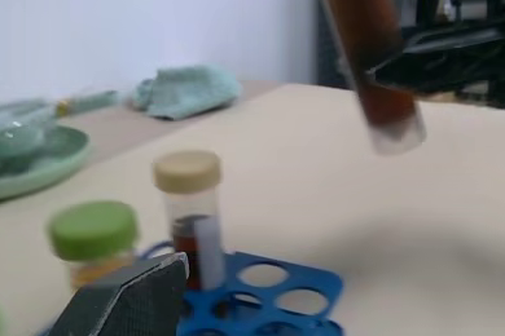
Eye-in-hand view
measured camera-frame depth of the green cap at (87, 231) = 0.198m
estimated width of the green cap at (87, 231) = 0.032m
